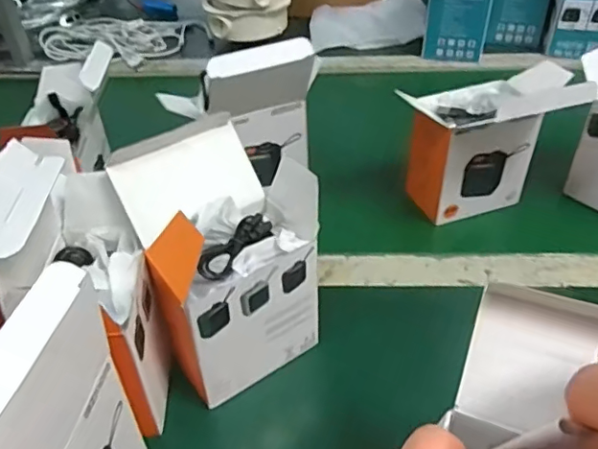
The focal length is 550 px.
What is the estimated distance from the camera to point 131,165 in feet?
1.20

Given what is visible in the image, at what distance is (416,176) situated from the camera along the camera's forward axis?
0.55 m

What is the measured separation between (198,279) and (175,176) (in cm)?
8.0

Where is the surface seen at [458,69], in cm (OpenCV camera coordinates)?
(23.3, -22.6, 79.9)

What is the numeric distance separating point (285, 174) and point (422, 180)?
0.662 ft

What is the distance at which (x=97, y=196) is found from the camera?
1.245 feet

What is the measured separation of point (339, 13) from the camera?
0.87m

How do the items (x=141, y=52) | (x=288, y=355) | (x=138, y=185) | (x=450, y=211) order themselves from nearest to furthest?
(x=138, y=185), (x=288, y=355), (x=450, y=211), (x=141, y=52)

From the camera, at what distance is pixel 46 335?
230mm

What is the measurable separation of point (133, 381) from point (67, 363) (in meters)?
0.09

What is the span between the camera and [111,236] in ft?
1.24

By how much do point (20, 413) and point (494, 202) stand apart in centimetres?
46.7

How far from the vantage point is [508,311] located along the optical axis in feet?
0.85

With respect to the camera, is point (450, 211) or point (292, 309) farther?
point (450, 211)

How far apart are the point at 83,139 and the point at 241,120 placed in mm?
141

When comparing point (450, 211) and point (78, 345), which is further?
point (450, 211)

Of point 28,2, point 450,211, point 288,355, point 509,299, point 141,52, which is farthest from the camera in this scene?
point 28,2

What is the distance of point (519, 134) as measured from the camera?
0.50m

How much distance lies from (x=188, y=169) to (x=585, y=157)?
0.39 m

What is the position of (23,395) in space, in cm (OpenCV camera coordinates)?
(-10.9, 6.8, 21.6)

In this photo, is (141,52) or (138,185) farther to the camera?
(141,52)

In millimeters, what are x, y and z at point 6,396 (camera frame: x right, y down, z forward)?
(-111, 65, 207)

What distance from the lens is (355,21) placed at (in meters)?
0.86
